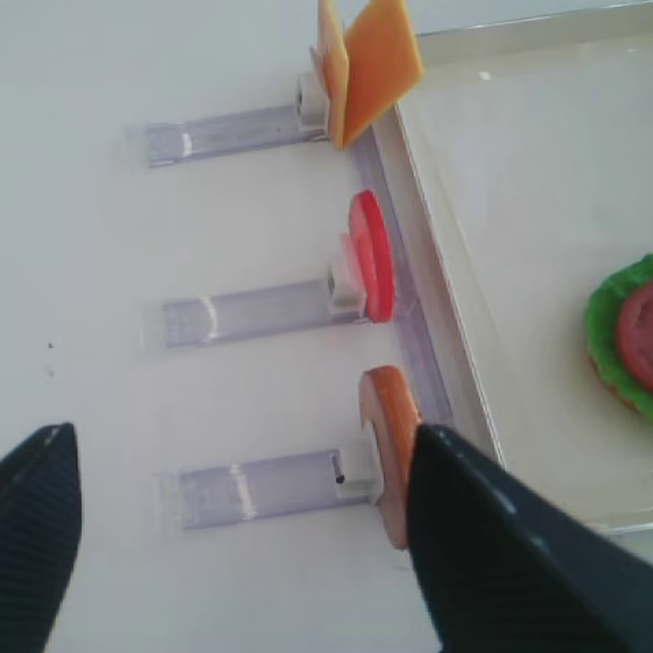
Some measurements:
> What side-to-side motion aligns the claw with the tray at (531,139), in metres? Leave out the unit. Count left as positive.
-0.21
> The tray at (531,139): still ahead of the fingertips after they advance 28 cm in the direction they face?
yes
